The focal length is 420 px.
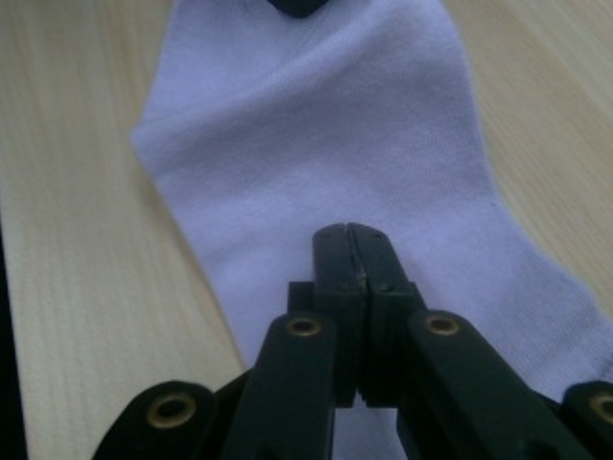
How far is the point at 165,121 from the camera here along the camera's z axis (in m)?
0.130

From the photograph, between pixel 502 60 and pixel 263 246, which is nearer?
pixel 263 246

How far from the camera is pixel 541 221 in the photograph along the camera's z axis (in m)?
0.122

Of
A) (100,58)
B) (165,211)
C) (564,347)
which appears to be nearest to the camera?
(564,347)

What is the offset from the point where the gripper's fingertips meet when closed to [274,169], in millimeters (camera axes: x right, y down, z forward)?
(-18, -23, 2)

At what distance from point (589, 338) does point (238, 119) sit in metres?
0.109

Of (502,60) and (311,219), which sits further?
(502,60)

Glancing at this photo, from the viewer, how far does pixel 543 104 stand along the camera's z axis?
0.138 meters

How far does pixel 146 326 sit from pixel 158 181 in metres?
0.044

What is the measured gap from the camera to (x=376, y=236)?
9.2 cm

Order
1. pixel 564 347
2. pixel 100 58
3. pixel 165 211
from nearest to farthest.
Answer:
1. pixel 564 347
2. pixel 165 211
3. pixel 100 58

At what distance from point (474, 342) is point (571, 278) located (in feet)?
0.233

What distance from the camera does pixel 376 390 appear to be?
0.074 metres

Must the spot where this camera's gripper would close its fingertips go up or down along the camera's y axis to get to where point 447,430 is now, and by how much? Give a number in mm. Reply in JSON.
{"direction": "down", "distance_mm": 19}

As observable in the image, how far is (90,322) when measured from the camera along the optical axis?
0.115m

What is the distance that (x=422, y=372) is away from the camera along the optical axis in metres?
0.061

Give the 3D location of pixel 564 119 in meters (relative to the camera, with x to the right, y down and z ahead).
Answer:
(0.085, -0.036, 0.135)

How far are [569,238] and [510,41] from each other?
7.7 centimetres

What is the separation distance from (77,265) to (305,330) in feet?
0.285

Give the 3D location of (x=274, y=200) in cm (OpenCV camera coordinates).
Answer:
(-0.8, -0.8, 11.2)

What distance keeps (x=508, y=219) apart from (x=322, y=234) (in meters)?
0.063

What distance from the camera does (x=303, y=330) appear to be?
66 mm

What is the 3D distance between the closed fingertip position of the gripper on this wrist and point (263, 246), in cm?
2.1

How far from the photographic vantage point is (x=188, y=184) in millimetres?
127

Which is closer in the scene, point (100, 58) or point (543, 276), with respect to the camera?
point (543, 276)

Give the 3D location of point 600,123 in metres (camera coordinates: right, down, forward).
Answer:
(0.096, -0.035, 0.135)

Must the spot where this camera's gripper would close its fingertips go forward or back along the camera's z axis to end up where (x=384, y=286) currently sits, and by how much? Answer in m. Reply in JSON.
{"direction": "back", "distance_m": 0.038}
